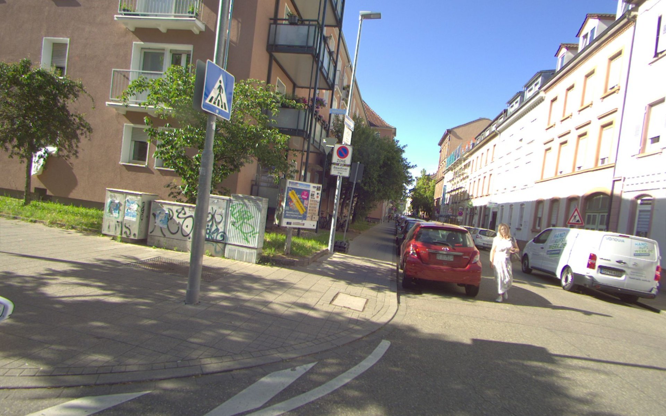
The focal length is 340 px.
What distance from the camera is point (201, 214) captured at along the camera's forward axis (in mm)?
7626

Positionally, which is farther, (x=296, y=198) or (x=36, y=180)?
(x=36, y=180)

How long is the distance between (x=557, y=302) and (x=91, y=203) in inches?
596

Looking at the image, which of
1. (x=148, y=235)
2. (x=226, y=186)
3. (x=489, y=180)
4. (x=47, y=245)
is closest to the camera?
(x=47, y=245)

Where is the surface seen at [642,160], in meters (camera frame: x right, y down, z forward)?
(12.65, -2.24, 14.06)

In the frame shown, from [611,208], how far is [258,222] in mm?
16410

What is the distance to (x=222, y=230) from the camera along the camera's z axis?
752cm

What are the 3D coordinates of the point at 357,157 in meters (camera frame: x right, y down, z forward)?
(1.31, -3.24, 19.15)

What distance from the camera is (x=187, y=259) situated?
7.04 m

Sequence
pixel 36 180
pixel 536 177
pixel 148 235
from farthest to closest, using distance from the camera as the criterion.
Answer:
pixel 536 177
pixel 36 180
pixel 148 235

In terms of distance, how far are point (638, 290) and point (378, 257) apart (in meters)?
7.20

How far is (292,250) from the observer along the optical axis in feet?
29.2

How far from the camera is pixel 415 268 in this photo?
7418 millimetres

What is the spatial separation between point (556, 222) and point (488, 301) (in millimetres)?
17373

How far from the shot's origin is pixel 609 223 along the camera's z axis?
1557cm

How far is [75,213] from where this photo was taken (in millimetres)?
10642

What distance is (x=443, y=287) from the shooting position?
8.32 m

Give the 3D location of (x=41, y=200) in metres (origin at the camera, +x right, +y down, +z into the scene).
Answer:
(-11.19, -0.61, 13.07)

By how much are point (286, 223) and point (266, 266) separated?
1.01 m

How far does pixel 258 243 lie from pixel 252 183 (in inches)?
218

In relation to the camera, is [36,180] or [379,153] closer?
[36,180]

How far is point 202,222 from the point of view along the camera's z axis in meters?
7.61
